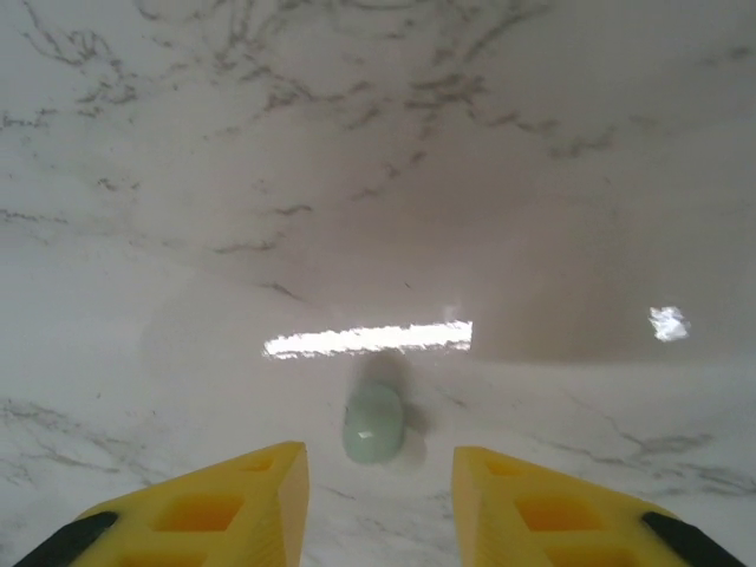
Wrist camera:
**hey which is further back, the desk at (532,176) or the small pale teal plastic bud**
small pale teal plastic bud

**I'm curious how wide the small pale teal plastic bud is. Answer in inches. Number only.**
0.6

